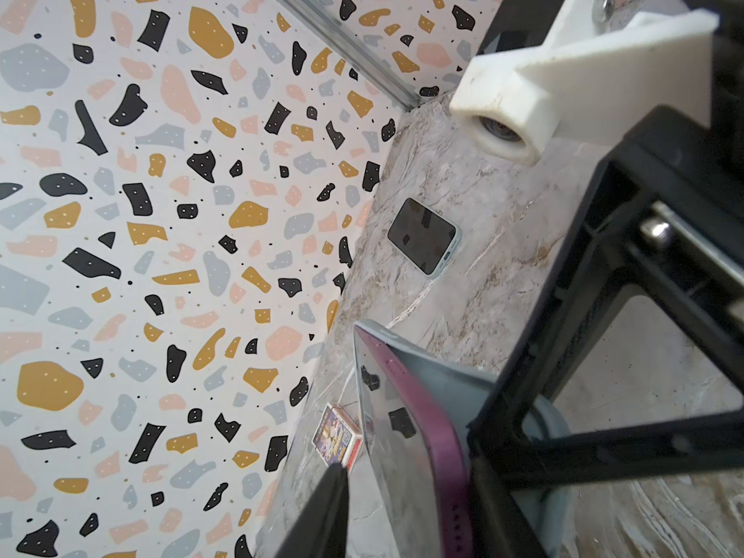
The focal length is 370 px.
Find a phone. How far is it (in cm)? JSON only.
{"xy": [423, 235], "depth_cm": 52.1}
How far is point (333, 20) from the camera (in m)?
0.643
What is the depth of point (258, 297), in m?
0.614
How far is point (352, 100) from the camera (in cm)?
69.9
